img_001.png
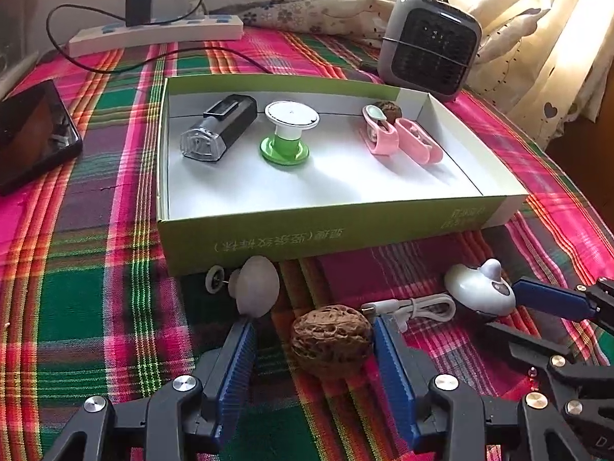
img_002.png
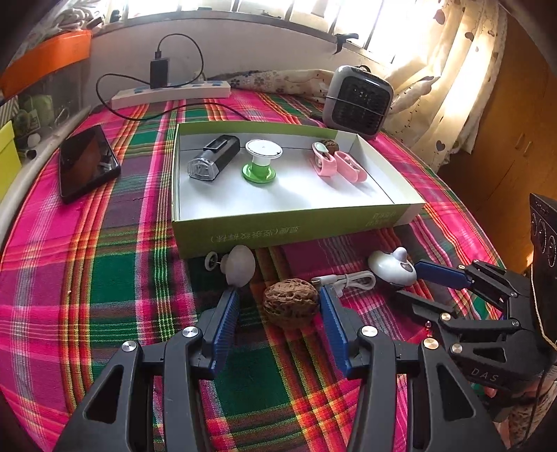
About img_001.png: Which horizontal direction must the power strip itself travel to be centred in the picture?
right

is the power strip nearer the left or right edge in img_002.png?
left

